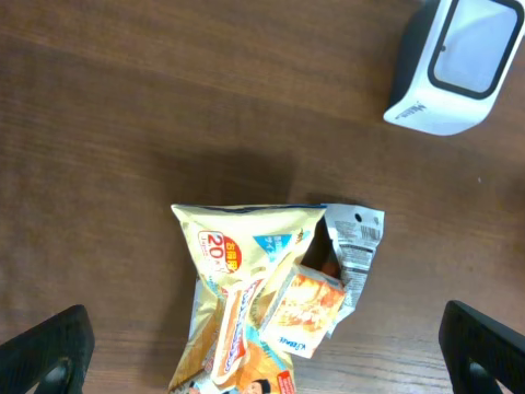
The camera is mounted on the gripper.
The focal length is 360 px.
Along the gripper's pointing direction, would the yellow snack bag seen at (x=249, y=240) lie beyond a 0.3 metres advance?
no
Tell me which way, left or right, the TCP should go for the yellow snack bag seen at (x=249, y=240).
Left, as far as I can tell.
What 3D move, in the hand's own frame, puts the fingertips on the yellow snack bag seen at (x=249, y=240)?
Shift 0.015 metres left, 0.084 metres down and 0.171 metres forward.
